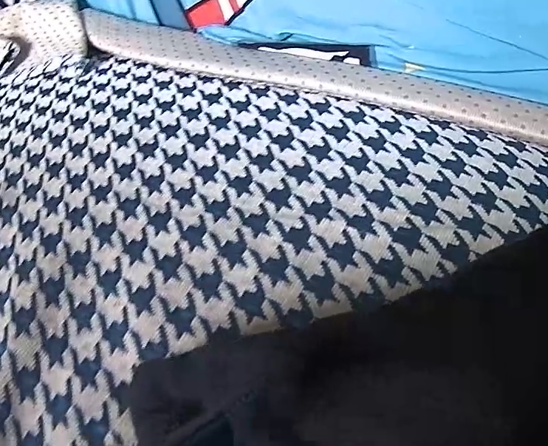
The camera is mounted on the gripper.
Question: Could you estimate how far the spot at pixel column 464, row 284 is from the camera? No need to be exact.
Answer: About 20 cm.

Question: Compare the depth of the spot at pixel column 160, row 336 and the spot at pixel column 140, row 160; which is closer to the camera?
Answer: The spot at pixel column 160, row 336 is in front.

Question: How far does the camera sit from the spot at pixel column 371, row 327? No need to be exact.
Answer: Maybe 20 cm.

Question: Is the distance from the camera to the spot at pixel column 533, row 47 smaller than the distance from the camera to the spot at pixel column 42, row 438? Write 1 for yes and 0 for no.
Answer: 0

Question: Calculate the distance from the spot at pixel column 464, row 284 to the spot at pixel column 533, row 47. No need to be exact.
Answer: roughly 21 cm

